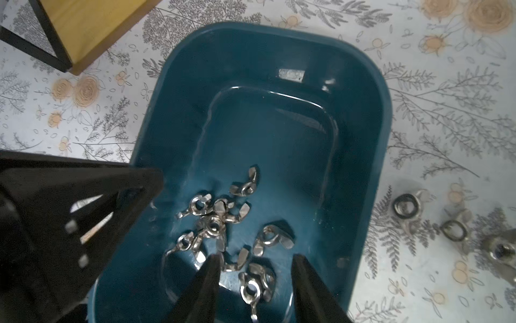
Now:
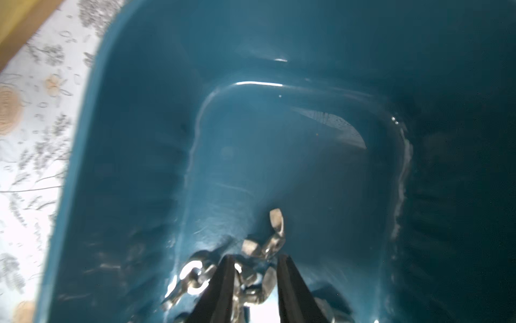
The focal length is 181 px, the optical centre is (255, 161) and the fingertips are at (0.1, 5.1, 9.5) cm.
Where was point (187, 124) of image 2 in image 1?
[203, 109]
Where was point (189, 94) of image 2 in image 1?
[206, 90]
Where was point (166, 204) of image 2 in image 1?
[184, 157]
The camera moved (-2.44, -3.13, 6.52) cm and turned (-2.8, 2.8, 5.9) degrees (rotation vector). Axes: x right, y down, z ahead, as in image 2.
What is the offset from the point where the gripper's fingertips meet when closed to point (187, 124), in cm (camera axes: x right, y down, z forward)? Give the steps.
In image 1: (203, 109)
Lens distortion: small, but non-square pixels can throw off triangulation
Depth ≈ 11.9 cm
Right of the camera = (x − centre x) × depth / focal length = (187 − 255) × 11.9 / 181 = -4.5 cm
Down from the camera = (y − centre y) × depth / focal length = (124 − 161) × 11.9 / 181 = -2.4 cm
Offset = (right, down, depth) − fingertips = (-4.5, -2.4, 11.9) − (0.1, 5.1, 9.5) = (-4.6, -7.5, 2.4) cm
Between the fingers? no
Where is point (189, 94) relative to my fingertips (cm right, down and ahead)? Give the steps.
In image 1: (206, 90)
Lens distortion: small
With the camera's turn undone = (206, 90) rotated by (2.8, -2.8, -5.9) degrees = (187, 85)
Shift in y = 85 − 94 = -9 px, too small to triangulate
Depth ≈ 11.4 cm
Right of the camera ≈ -4.2 cm
Down from the camera ≈ -4.0 cm
Offset = (right, down, depth) − fingertips = (-4.2, -4.0, 11.4) − (0.1, 5.1, 9.5) = (-4.3, -9.1, 1.9) cm
Between the fingers? no
